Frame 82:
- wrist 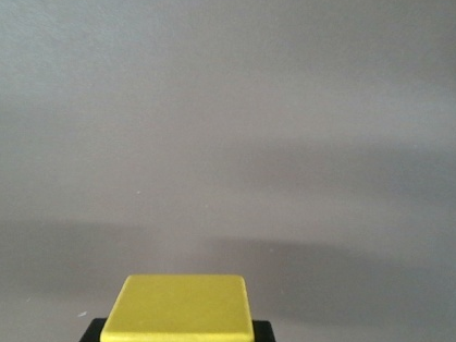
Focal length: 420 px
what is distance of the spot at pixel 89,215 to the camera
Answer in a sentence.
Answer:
The distance between the lens and the spot at pixel 89,215 is 28.1 centimetres.
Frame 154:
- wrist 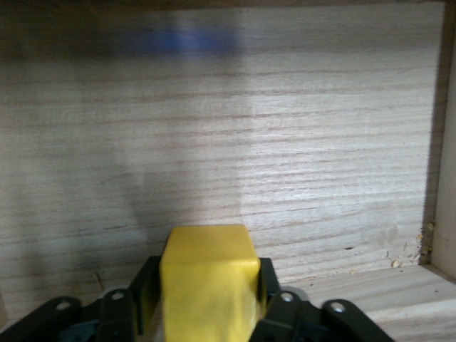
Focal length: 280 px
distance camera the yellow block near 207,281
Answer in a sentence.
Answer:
The yellow block near 207,281 appears at a camera distance of 13.3 centimetres.
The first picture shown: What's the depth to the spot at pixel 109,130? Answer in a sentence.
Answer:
The camera sees the spot at pixel 109,130 at a depth of 26.9 centimetres.
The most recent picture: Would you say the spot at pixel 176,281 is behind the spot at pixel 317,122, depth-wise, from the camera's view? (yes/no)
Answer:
no
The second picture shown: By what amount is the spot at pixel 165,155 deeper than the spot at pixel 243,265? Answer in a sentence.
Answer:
Taking the spot at pixel 243,265 as the reference, the spot at pixel 165,155 is farther away by 3.2 centimetres.
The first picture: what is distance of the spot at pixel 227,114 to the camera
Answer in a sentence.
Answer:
The spot at pixel 227,114 is at a depth of 26.9 centimetres.
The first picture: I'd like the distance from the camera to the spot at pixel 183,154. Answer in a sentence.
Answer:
The image puts the spot at pixel 183,154 at a depth of 27.4 centimetres.
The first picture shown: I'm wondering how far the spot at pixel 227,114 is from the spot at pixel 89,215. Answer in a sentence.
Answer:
Measured in 3D, the distance from the spot at pixel 89,215 to the spot at pixel 227,114 is 11.5 centimetres.
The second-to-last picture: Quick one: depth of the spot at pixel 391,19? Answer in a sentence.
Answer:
The distance between the camera and the spot at pixel 391,19 comes out to 25.9 centimetres.
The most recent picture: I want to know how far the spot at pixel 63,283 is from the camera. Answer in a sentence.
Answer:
The depth at the spot at pixel 63,283 is 17.2 centimetres.
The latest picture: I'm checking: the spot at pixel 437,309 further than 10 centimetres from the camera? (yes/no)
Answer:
yes
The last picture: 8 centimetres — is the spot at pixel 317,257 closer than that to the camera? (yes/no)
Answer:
no
